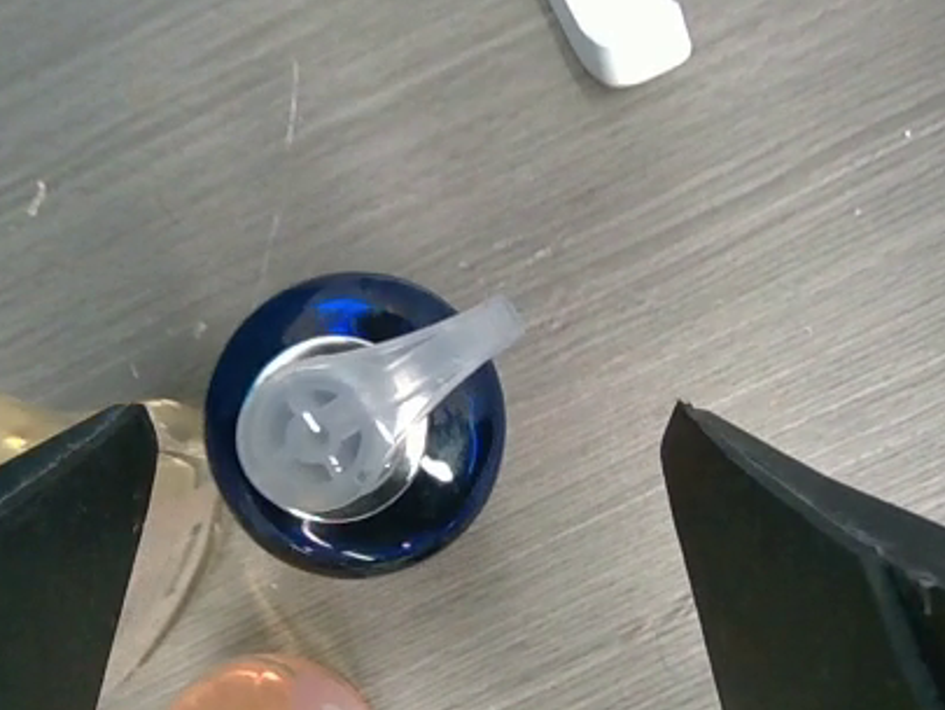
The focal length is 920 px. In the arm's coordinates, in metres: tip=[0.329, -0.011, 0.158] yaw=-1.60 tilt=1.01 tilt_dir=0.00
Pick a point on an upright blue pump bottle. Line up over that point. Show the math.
Upright blue pump bottle: at (351, 426)
Going straight down, the gripper lands at: (405, 428)
Gap right in the picture ≈ -0.007 m
Gap up in the picture ≈ 0.000 m
Picture right, in the arm's axes = (cos(yaw), sin(yaw)) = (cos(-1.60), sin(-1.60)) = (-0.029, -1.000)
Picture up, in the arm's axes = (-sin(yaw), cos(yaw)) = (1.000, -0.029)
Move = gap right × picture right + gap up × picture up = -0.007 × (-0.029, -1.000) + 0.000 × (1.000, -0.029) = (0.000, 0.007) m
Goal = tip + move = (0.329, -0.011) + (0.000, 0.007) = (0.329, -0.004) m
Length of the move = √(0.000² + 0.007²) = 0.007 m
Lined up before the move (within 0.02 m)? 0.007 < 0.02, so yes
